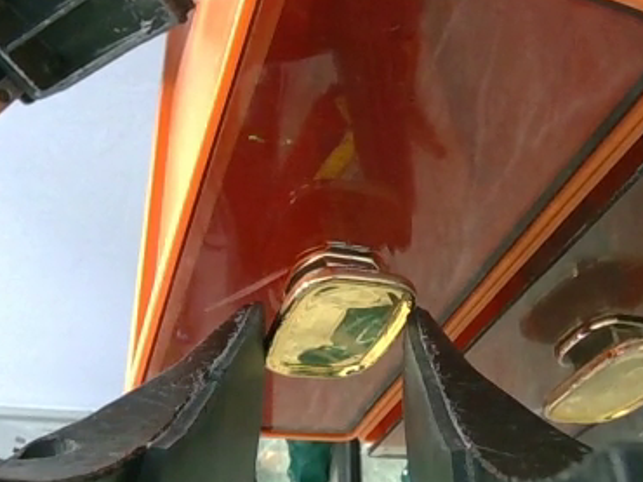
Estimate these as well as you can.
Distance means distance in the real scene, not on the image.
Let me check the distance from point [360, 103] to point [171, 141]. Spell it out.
One hundred forty millimetres
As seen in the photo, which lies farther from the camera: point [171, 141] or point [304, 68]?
Point [171, 141]
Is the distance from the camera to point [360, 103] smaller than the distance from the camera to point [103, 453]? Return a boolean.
False
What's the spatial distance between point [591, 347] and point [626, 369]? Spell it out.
Ten millimetres
